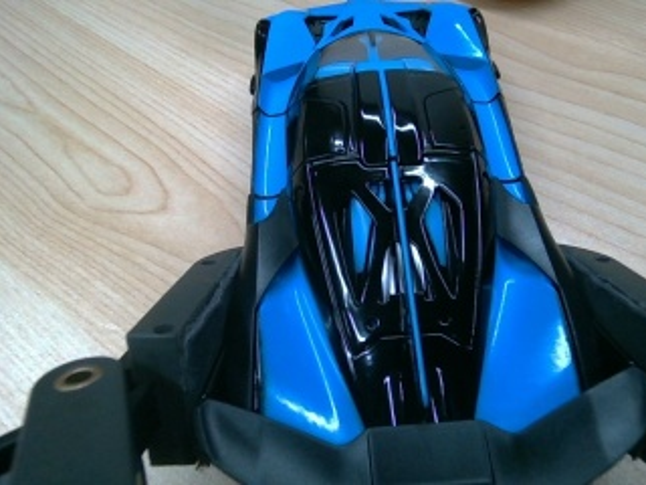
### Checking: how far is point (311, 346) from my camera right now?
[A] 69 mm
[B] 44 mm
[A] 69 mm

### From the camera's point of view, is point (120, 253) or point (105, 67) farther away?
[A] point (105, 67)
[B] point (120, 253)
[A] point (105, 67)

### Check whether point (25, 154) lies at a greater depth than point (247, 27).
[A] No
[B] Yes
[A] No

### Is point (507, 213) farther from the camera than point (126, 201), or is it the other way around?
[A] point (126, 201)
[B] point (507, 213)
[A] point (126, 201)

